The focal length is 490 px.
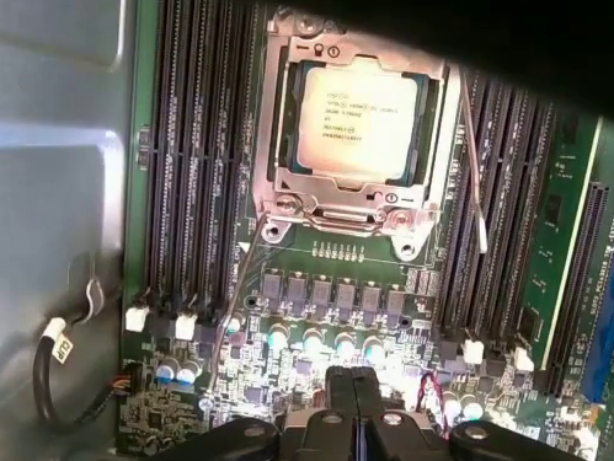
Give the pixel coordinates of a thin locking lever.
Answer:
(473, 176)

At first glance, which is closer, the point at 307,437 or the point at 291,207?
the point at 307,437

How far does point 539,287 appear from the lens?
0.187 m

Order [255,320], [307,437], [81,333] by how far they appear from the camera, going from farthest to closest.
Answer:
1. [255,320]
2. [81,333]
3. [307,437]

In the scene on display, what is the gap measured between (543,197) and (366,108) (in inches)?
3.06

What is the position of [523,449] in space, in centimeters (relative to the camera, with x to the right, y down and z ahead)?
(4.6, 4.6, 10.1)

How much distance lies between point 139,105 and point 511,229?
15.7 centimetres

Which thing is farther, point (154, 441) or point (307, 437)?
point (154, 441)

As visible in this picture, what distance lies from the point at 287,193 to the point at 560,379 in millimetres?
138

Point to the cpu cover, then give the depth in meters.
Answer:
(346, 213), 0.195 meters

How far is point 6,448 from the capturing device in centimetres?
14.8

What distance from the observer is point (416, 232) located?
7.78 inches

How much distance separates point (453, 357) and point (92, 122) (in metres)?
0.162

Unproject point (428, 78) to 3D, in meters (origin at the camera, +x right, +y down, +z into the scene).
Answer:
(0.046, -0.058, 0.184)

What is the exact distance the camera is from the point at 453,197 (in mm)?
195

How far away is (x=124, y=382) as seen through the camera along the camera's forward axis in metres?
0.206

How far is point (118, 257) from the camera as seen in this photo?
0.209m

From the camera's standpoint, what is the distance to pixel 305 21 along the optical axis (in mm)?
182

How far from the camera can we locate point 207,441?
0.333ft
